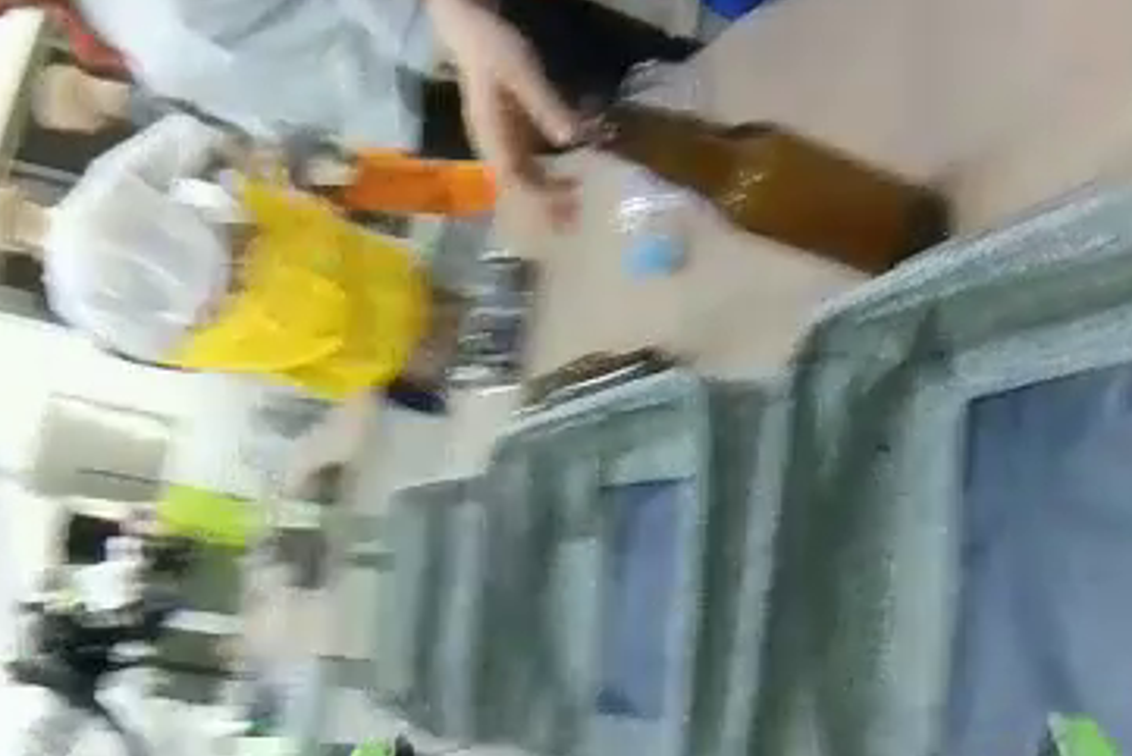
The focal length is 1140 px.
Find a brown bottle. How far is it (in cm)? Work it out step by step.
Pixel: (782, 186)
Endpoints: (753, 234), (794, 135)
Apparent size = √((794 - 753)² + (234 - 135)²) = 107 px
Real size ≈ 5.0 cm
Depth = focal length · real size / apparent size = 1140 · 5.0 / 107 = 53.3 cm
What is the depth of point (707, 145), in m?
0.502
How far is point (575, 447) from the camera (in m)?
0.790
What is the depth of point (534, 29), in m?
1.409
